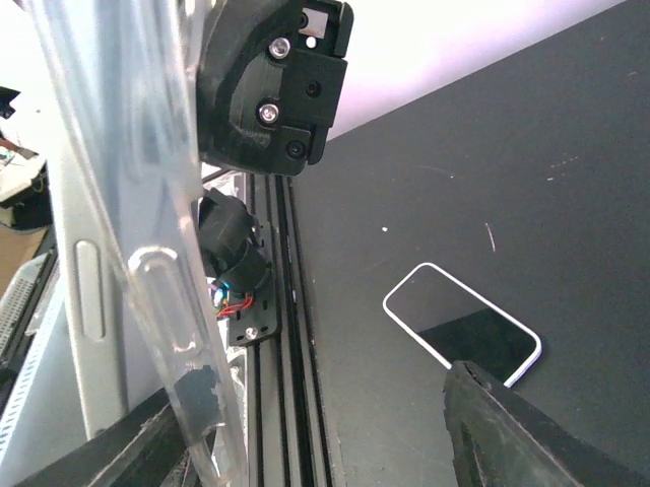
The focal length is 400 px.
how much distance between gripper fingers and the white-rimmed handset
Around 336 millimetres.
